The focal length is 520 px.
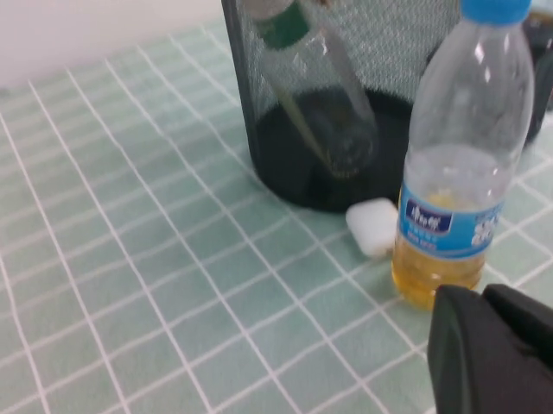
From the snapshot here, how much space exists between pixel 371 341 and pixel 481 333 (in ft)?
0.975

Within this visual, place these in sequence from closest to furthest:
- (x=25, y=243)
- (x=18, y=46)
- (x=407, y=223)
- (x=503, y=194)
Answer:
1. (x=503, y=194)
2. (x=407, y=223)
3. (x=25, y=243)
4. (x=18, y=46)

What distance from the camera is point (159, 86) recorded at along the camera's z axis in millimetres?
638

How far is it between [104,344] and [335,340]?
173mm

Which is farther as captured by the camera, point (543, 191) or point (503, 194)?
point (543, 191)

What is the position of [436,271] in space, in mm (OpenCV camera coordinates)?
(110, 38, 352)

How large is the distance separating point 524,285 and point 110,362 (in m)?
0.310

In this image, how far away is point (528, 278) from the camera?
1.296ft

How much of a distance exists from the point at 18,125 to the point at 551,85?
0.556 metres

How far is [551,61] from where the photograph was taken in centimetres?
43.2

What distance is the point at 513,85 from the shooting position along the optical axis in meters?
0.261

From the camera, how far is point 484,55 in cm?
25.6

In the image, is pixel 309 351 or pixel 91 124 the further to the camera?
pixel 91 124

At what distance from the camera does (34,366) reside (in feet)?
1.270

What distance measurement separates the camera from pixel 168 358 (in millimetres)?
380

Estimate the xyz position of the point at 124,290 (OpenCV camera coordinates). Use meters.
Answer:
(-0.121, 0.062, 0.426)

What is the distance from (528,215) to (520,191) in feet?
0.093

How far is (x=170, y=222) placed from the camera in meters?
0.475

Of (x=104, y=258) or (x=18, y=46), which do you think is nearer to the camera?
(x=104, y=258)

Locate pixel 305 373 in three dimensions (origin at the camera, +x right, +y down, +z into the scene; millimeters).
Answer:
(22, 110, 362)

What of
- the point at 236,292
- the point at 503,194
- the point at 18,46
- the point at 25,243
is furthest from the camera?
the point at 18,46

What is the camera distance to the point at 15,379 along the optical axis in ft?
1.252

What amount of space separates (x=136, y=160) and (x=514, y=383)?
0.509m
